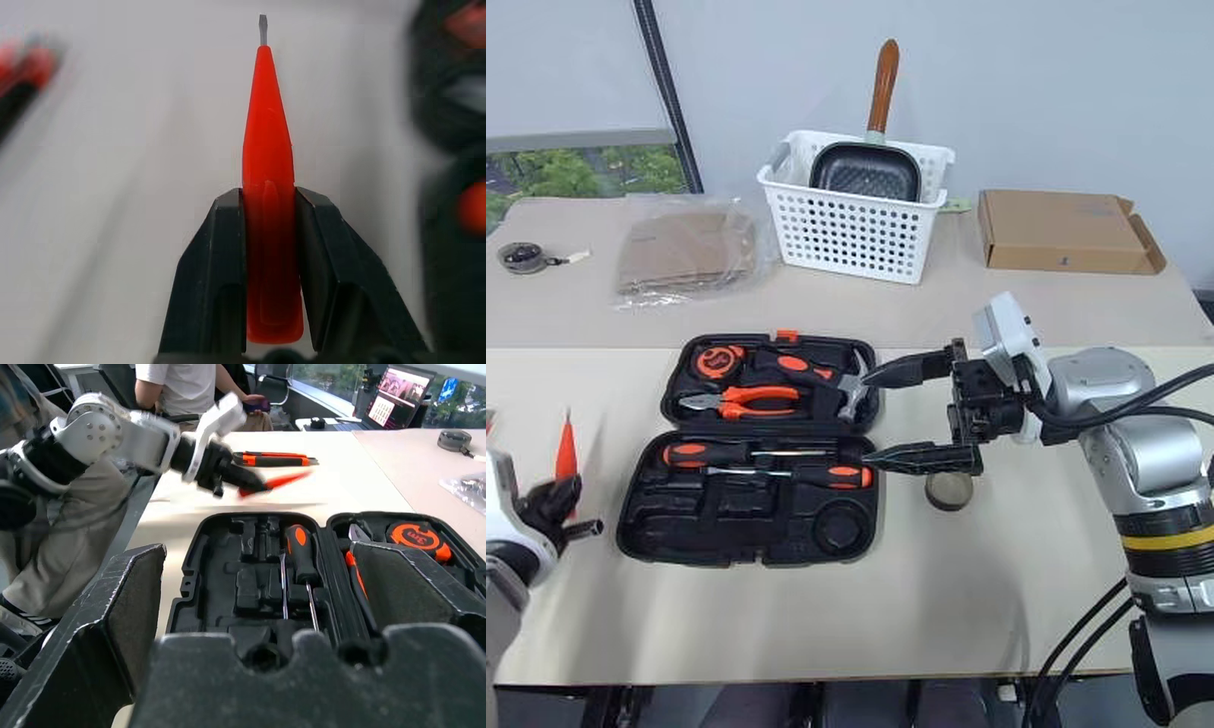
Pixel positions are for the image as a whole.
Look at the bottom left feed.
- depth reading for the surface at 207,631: 0.250 m
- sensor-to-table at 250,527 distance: 0.350 m
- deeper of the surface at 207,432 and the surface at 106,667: the surface at 207,432
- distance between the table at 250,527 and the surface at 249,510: 0.074 m
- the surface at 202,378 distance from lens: 1.063 m
